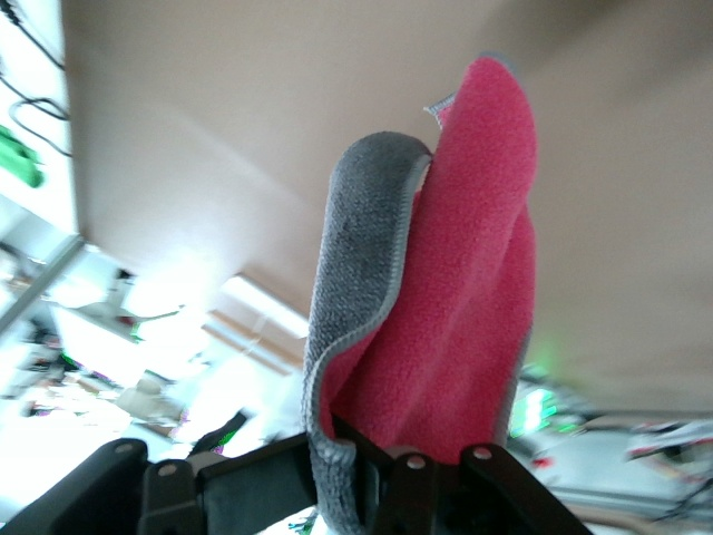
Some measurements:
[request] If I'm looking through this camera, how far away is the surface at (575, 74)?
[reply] 38.1 cm.
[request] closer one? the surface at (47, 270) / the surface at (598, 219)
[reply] The surface at (598, 219).
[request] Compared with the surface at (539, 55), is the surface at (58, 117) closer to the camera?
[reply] No.
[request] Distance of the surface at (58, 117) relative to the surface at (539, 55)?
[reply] 77.8 cm.
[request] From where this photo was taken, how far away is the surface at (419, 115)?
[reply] 47.6 cm.
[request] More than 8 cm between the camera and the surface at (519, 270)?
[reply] Yes.
